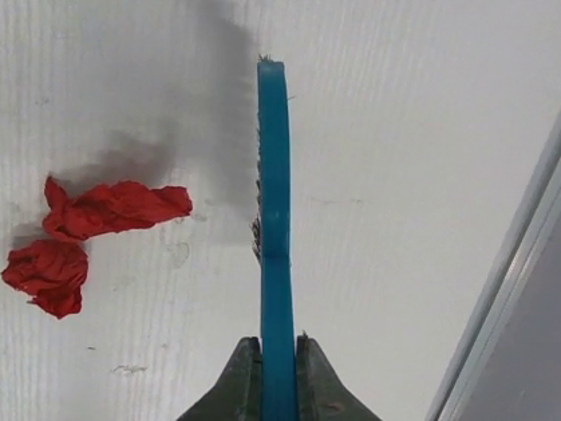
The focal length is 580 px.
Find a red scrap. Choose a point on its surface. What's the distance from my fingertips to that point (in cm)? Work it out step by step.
Where the fingertips would meet: at (274, 338), depth ≈ 14.9 cm
Red scrap: at (125, 205), depth ≈ 23.8 cm
Forward = object depth - fingertip depth = 23.8 - 14.9 = 8.9 cm
Right of the fingertips ≈ -6.2 cm
Down from the fingertips ≈ -4.4 cm
Distance = sqrt(forward^2 + right^2 + down^2) = sqrt(8.9^2 + (-6.2)^2 + (-4.4)^2) = 11.7 cm
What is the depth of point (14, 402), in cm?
30.4
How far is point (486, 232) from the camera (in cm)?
32.4
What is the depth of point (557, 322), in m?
0.356
